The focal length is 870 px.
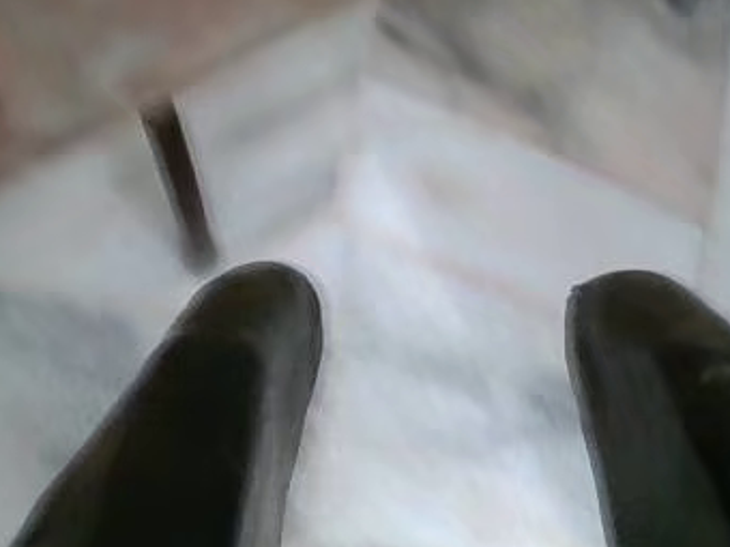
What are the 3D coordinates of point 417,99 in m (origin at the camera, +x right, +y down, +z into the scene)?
(0.043, -0.143, 0.704)

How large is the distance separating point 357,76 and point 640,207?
0.261 m

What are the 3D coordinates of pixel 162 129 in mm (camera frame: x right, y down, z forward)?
(-127, -90, 539)

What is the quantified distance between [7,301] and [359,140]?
0.295 metres

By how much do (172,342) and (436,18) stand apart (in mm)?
674

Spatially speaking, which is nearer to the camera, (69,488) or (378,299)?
(69,488)

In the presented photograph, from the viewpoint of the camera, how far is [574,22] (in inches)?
28.50

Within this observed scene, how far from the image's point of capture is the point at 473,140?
27.76 inches

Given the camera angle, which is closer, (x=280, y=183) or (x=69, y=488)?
(x=69, y=488)

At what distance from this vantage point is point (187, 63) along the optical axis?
1.295ft

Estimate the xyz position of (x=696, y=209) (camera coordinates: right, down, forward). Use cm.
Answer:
(28.2, -5.5, 72.9)

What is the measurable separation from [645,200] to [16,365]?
20.32 inches

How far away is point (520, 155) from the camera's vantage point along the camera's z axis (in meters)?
0.708

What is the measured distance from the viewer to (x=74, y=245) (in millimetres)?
652

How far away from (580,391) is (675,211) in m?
0.677

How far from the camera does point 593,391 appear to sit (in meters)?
0.091

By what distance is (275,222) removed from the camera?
2.218 ft

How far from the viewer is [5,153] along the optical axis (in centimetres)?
37.7

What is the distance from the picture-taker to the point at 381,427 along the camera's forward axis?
2.205ft

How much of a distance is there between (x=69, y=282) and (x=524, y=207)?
36.2 centimetres
